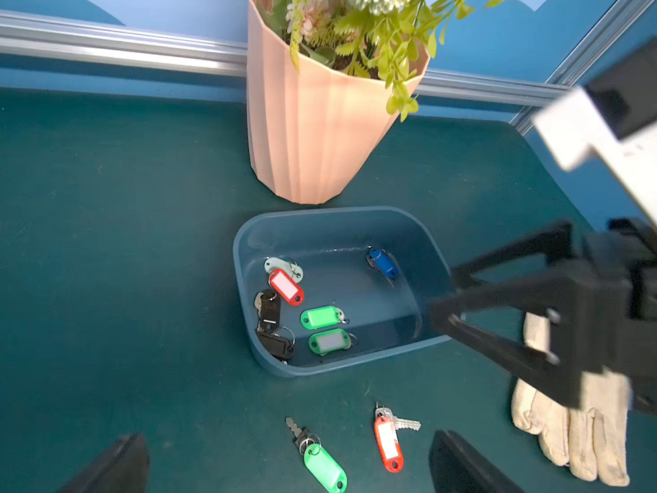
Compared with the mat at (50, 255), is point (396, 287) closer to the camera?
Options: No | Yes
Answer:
No
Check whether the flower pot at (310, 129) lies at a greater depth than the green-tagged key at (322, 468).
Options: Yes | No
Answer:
Yes
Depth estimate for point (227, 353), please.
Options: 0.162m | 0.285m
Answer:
0.285m
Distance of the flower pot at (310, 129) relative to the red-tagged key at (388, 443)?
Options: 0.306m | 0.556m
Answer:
0.306m
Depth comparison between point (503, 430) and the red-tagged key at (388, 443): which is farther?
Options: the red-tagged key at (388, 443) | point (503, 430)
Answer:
point (503, 430)
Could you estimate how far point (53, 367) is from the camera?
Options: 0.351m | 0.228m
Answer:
0.228m
